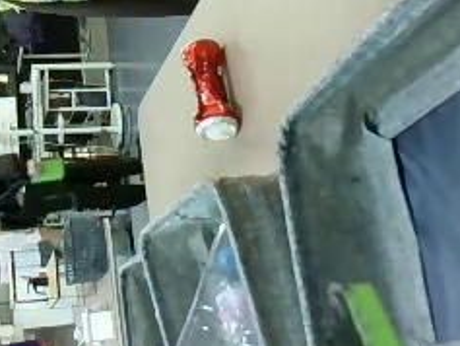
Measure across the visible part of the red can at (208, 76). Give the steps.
Real size ≈ 12.8 cm
Endpoints: (202, 39), (220, 138)
Apparent size = √((220 - 202)² + (138 - 39)²) = 101 px
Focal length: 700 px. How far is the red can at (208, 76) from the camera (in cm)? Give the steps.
Distance from the camera = focal length · real size / apparent size = 700 · 12.8 / 101 = 88.7 cm
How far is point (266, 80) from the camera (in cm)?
75.7
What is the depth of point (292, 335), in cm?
56.3
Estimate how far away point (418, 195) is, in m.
0.48
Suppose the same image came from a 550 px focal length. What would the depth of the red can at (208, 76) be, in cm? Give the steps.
Distance from the camera = focal length · real size / apparent size = 550 · 12.8 / 101 = 69.7 cm
